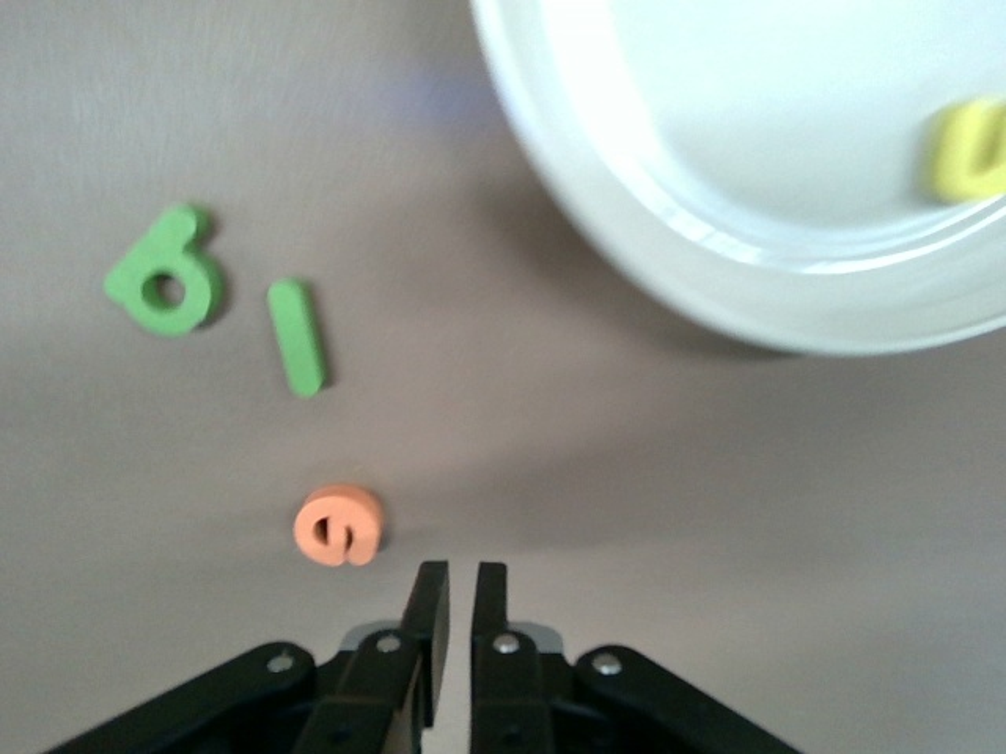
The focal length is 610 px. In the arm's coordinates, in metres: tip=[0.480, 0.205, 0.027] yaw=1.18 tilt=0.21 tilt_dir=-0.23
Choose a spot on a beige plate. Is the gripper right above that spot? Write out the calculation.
Beige plate: at (692, 267)
Where the gripper would land: (468, 531)
Error right in the image ≈ 0.058 m
Error up in the image ≈ 0.087 m
Image right, in the arm's axes = (cos(yaw), sin(yaw)) = (cos(1.18), sin(1.18)) = (0.381, 0.925)
Image up, in the arm's axes = (-sin(yaw), cos(yaw)) = (-0.925, 0.381)
Move = error right × image right + error up × image up = 0.058 × (0.381, 0.925) + 0.087 × (-0.925, 0.381) = (-0.058, 0.087) m
Goal = tip + move = (0.480, 0.205) + (-0.058, 0.087) = (0.422, 0.292) m
Distance to move = √((-0.058)² + 0.087²) = 0.105 m
Lined up (within 0.02 m)? 0.105 ≥ 0.02, so no
